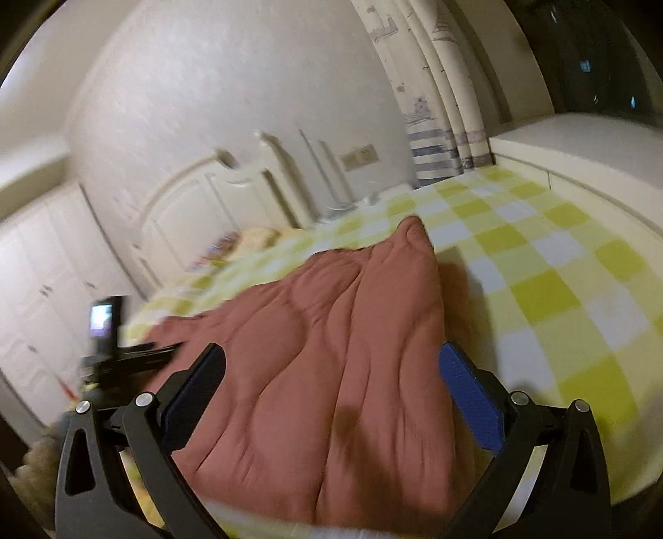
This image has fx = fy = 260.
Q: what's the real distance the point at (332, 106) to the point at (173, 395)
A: I'd say 132.8 cm.
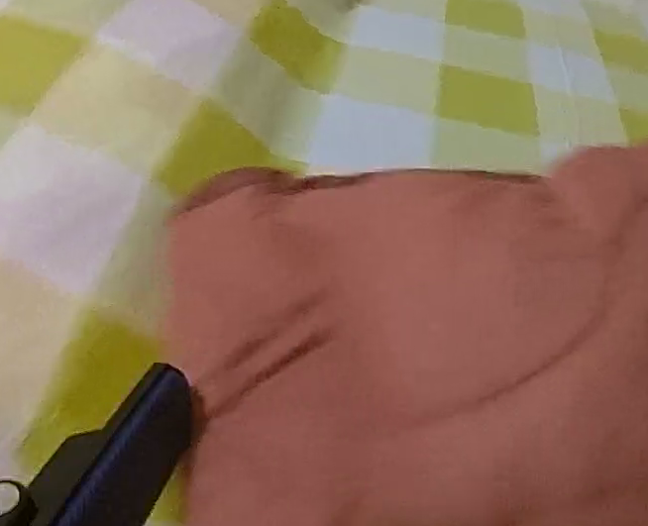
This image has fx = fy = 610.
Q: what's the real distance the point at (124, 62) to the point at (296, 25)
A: I'd say 12.2 cm.
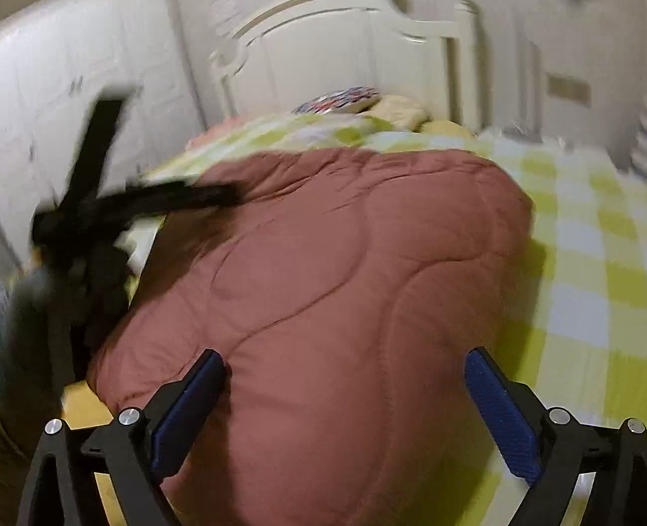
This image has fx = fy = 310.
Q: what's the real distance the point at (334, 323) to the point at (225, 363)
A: I'd say 5.1 cm.
